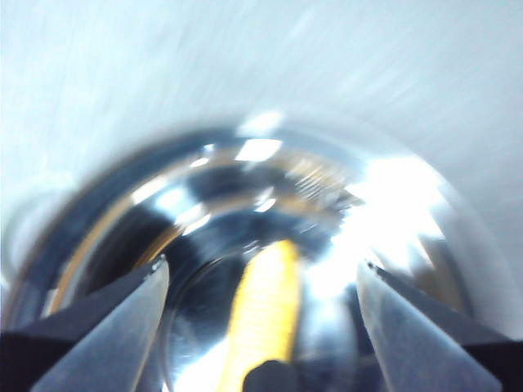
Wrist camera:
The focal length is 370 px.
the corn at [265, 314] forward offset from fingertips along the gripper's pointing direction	101 mm
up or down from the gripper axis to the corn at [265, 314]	down
